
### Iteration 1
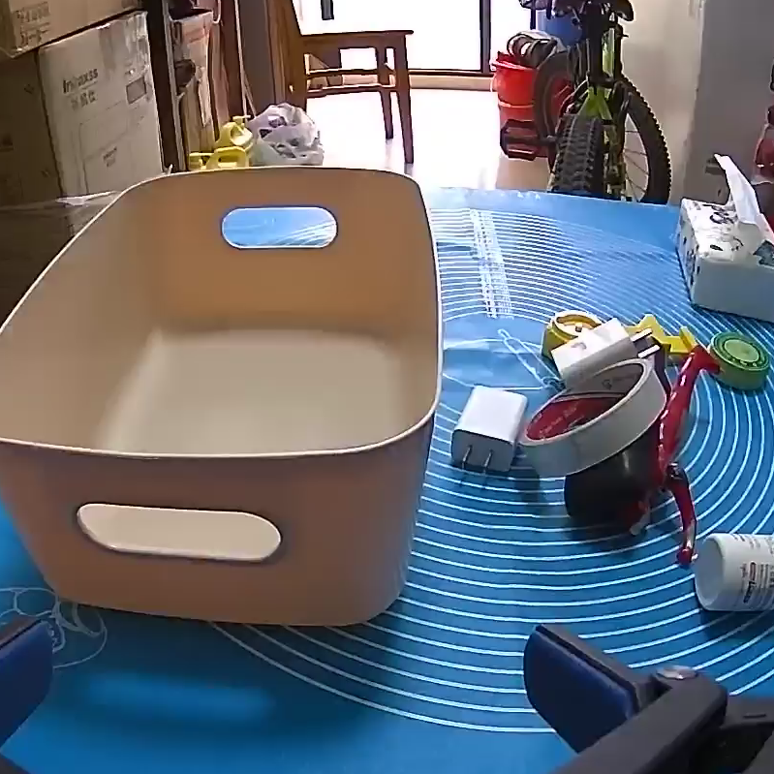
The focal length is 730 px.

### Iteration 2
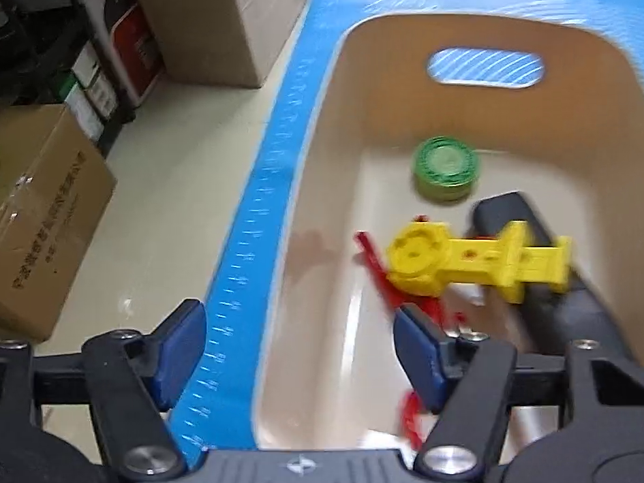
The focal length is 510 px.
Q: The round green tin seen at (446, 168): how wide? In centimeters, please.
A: 5.0cm
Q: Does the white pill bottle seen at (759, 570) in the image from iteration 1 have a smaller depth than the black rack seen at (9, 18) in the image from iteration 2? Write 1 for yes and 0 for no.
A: 1
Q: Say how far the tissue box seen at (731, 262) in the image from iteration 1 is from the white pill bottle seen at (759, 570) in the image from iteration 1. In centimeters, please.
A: 32.4cm
